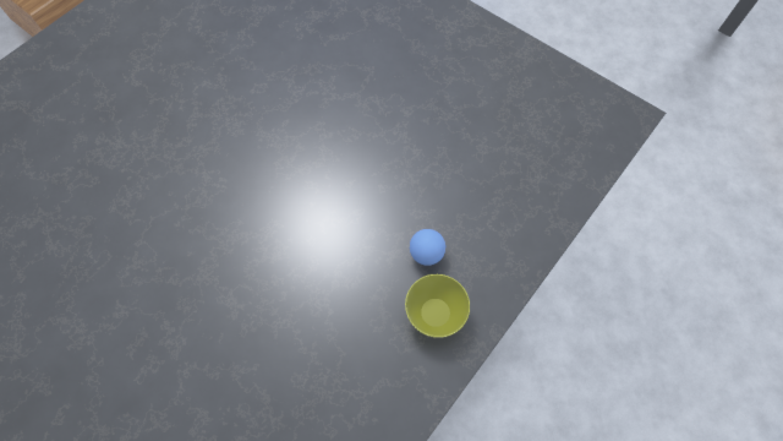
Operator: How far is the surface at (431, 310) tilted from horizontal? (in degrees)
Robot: 0
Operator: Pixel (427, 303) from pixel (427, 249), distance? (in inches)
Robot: 3.4
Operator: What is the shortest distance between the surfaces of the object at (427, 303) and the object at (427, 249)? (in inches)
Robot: 0.9
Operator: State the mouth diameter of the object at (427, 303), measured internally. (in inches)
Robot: 3.6
